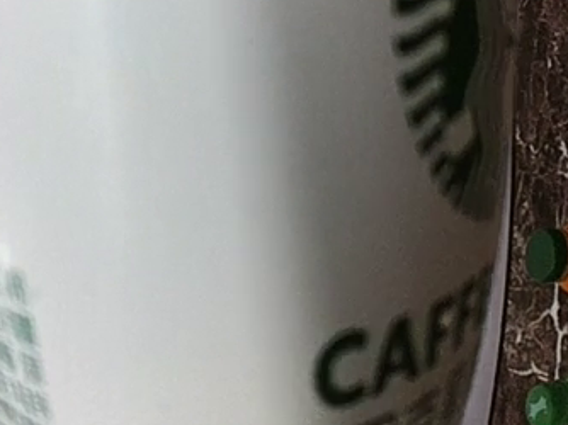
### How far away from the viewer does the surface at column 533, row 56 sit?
~60.1 cm.

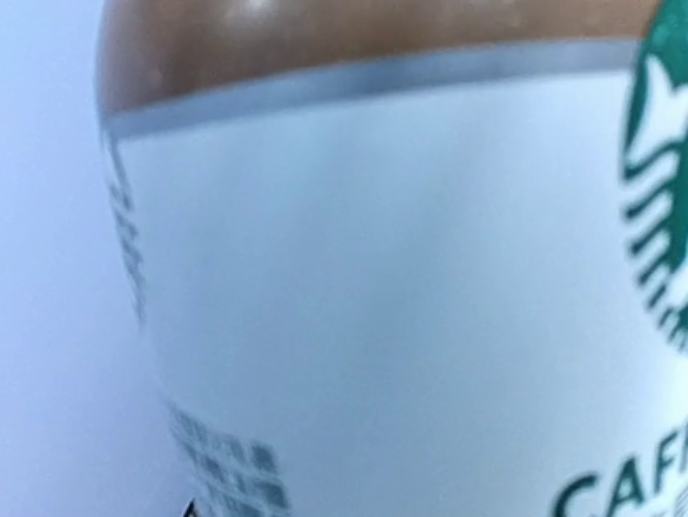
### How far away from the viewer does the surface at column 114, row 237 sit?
~62.7 cm.

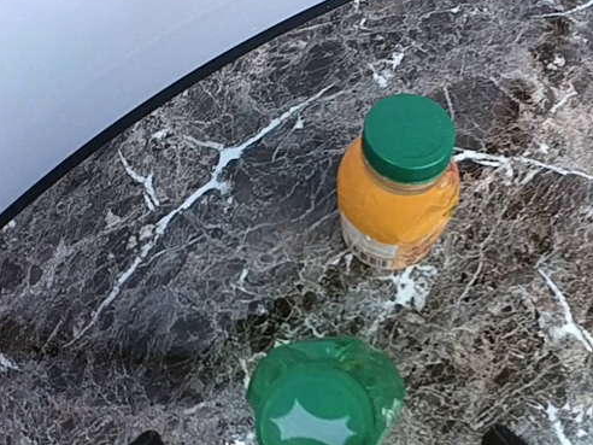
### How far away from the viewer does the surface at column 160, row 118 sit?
~33.2 cm.

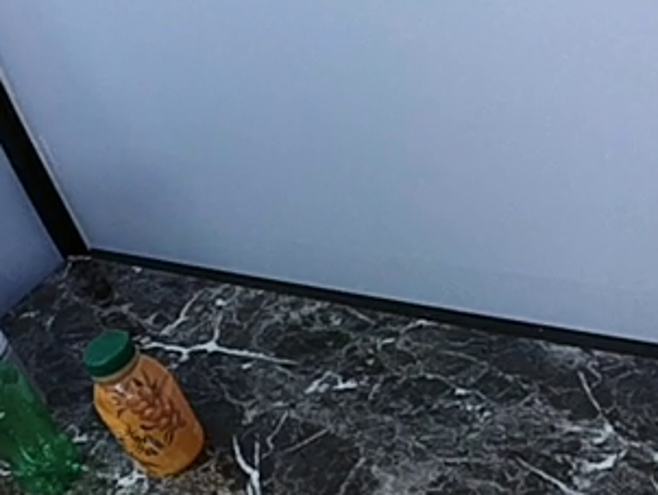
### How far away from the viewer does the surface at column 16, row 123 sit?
~90.1 cm.

